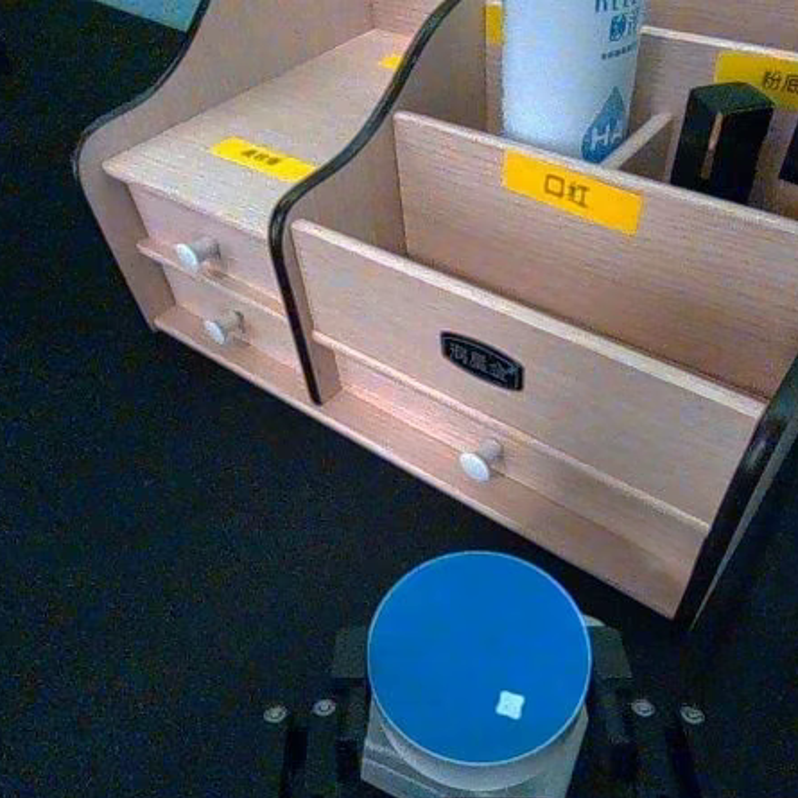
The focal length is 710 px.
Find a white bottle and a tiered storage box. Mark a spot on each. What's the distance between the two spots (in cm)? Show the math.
White bottle: at (571, 70), depth ≈ 21.6 cm
Tiered storage box: at (594, 343), depth ≈ 18.7 cm
Gap across the image ≈ 8.8 cm
Depth gap = 21.6 - 18.7 = 2.9 cm
Distance = √(gap across the image² + depth gap²) = √(8.8² + 2.9²) = 9.3 cm
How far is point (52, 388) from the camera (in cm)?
31.9
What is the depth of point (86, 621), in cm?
24.1
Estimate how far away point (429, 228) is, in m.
0.276
